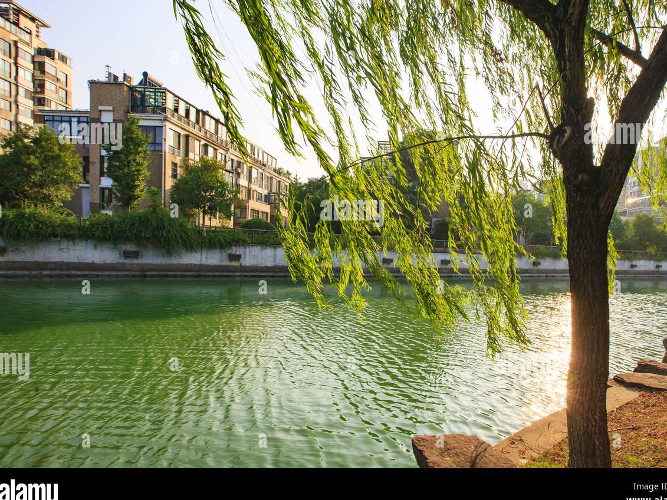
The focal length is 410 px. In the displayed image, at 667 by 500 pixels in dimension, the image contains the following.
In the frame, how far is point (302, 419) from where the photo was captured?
7.15 meters

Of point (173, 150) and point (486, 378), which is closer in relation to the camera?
point (486, 378)

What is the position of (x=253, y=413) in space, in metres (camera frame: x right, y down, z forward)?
(-1.41, 2.90, 7.41)

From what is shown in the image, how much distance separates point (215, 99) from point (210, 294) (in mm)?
18985

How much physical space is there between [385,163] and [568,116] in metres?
1.68

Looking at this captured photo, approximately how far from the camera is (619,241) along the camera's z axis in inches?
1928

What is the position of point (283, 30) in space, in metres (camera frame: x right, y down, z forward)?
(-0.45, -2.02, 3.70)

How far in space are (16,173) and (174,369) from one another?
1141 inches

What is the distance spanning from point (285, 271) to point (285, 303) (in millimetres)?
11030

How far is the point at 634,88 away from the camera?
3.26m

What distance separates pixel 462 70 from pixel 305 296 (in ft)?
55.9

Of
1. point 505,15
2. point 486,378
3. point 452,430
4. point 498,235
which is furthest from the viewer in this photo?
point 486,378

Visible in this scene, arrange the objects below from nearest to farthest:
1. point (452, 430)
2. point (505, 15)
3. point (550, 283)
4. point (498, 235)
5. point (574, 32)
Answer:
point (574, 32)
point (498, 235)
point (505, 15)
point (452, 430)
point (550, 283)

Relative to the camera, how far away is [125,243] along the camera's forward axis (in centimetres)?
2673

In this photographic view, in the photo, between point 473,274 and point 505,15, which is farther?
point 505,15

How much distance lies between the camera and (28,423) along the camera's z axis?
6.91 meters

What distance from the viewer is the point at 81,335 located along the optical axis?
12.4 metres

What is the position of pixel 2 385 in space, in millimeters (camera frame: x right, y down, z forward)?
(-6584, 2685, 8483)

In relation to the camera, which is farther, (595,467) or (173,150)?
(173,150)

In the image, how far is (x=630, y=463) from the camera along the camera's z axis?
4.14 m

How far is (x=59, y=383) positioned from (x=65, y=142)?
1168 inches

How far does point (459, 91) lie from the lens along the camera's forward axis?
186 inches

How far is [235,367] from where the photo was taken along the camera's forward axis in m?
9.87
